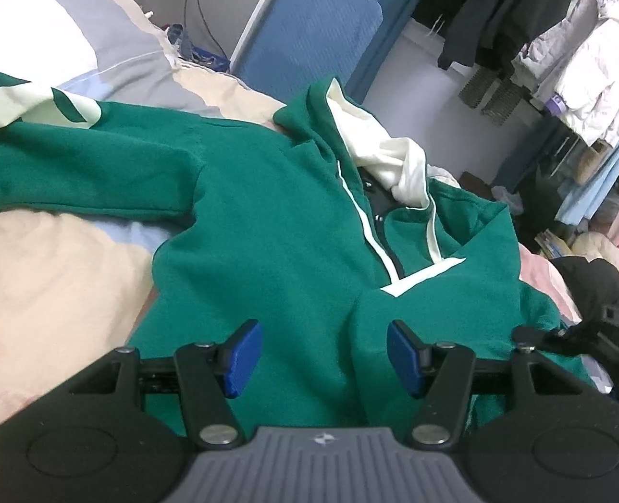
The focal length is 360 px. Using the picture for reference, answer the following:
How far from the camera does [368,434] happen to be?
0.060m

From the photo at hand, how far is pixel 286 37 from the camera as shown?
1.065 metres

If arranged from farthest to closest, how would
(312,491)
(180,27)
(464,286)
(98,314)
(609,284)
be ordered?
1. (180,27)
2. (609,284)
3. (464,286)
4. (98,314)
5. (312,491)

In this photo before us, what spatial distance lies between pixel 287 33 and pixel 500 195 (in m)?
1.457

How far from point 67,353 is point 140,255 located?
0.342ft

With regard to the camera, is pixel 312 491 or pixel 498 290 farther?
pixel 498 290

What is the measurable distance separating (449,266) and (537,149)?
1940 millimetres

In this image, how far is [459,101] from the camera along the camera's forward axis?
1.932 meters

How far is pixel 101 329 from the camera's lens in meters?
0.207

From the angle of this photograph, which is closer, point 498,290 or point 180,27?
point 498,290

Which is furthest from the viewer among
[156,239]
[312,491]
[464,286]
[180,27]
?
[180,27]

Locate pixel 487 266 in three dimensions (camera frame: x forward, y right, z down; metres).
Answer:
(0.424, 0.229, 0.021)

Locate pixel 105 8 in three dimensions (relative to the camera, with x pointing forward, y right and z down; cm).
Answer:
(40.4, -33.3, -38.2)

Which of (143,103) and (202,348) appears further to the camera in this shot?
(143,103)

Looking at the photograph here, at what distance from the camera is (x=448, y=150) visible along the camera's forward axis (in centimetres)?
213.2

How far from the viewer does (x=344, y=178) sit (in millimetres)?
486

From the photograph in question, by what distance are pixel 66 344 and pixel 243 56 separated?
47.24 inches

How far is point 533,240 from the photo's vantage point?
5.357ft

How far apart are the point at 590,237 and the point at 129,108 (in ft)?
6.786

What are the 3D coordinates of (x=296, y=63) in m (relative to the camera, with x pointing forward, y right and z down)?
(1.109, -0.050, -0.644)

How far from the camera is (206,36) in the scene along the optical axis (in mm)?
1065

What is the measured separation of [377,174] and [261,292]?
35.4 cm

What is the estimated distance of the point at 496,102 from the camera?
4.876ft
